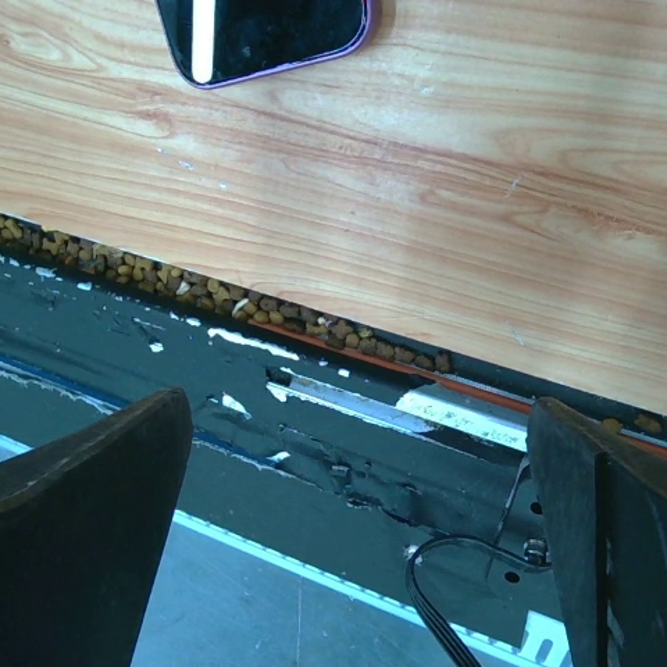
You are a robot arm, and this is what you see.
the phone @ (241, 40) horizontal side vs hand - Left
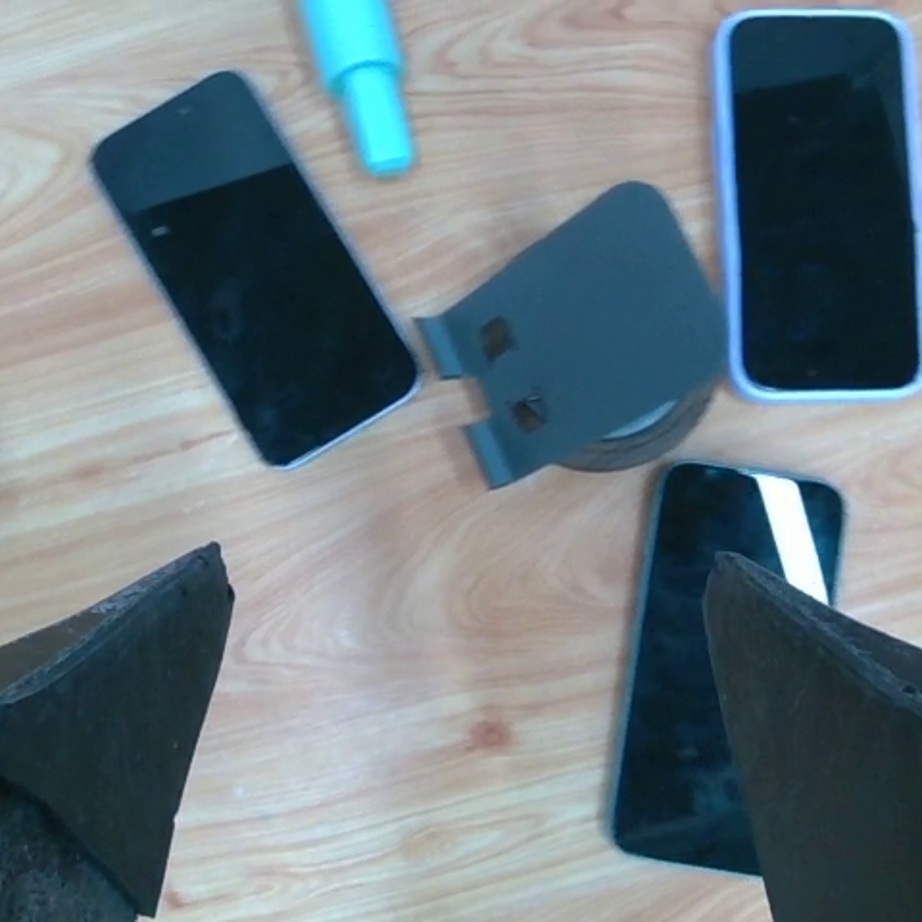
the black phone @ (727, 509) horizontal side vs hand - Right
